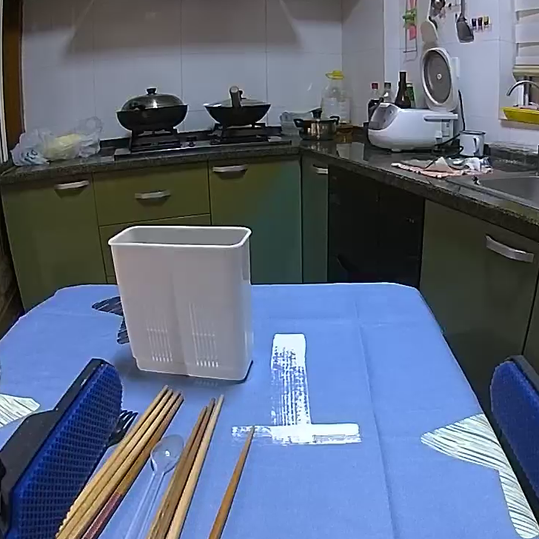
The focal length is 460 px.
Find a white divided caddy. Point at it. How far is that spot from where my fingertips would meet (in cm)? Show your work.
Where the fingertips would meet: at (304, 365), depth: about 12.9 cm
White divided caddy: at (183, 280), depth: about 44.3 cm
Ahead = object depth - fingertip depth = 44.3 - 12.9 = 31.4 cm
Right of the fingertips: about -11.8 cm
Down from the fingertips: about 0.4 cm
Distance = sqrt(ahead^2 + right^2 + down^2) = sqrt(31.4^2 + (-11.8)^2 + 0.4^2) = 33.5 cm
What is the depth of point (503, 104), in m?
1.526
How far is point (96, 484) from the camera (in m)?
0.316
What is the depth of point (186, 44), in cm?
212.8
